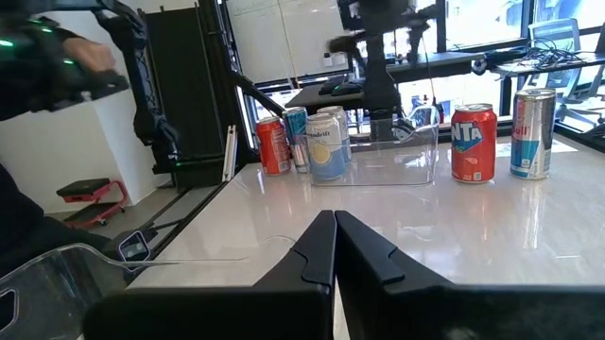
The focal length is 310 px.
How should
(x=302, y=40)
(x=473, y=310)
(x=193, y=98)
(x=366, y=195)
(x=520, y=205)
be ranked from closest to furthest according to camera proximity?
(x=473, y=310), (x=520, y=205), (x=366, y=195), (x=193, y=98), (x=302, y=40)

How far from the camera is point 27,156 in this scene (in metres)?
2.69

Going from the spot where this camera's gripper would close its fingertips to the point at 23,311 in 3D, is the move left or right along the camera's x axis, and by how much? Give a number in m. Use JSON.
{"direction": "left", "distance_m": 0.294}

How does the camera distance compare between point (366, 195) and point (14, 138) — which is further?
point (14, 138)

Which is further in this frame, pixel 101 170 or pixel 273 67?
pixel 273 67

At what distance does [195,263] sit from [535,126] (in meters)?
0.54

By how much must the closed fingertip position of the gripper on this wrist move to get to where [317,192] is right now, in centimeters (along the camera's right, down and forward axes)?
(0.6, 2.3, 46.6)

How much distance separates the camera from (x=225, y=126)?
0.81 meters

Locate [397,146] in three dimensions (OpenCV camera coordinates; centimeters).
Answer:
(16.4, -4.3, 56.3)

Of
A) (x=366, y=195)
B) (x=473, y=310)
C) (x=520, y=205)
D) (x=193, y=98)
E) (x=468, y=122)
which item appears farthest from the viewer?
(x=193, y=98)

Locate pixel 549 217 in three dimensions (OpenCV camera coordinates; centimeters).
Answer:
(30.8, 6.1, 38.7)

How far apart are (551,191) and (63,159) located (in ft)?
11.12

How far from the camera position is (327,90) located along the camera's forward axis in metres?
1.61

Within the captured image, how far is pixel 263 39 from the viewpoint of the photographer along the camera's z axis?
169.14 inches

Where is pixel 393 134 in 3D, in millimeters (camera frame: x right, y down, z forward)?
(160, -66, 572)

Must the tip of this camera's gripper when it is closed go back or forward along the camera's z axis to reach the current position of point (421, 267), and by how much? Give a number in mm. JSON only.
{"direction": "back", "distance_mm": 44}

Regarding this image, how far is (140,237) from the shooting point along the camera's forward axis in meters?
0.43

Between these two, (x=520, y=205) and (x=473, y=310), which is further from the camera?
(x=520, y=205)

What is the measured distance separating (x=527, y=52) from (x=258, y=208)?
103.52 inches

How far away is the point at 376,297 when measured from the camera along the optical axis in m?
0.06

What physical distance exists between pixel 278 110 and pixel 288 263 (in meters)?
0.71

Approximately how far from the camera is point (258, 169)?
29.79 inches

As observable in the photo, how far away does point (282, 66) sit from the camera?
4.40 metres

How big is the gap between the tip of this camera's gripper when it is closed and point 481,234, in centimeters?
34.6

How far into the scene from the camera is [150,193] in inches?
120.17

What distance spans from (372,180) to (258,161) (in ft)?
1.20

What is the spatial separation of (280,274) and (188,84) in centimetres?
122.0
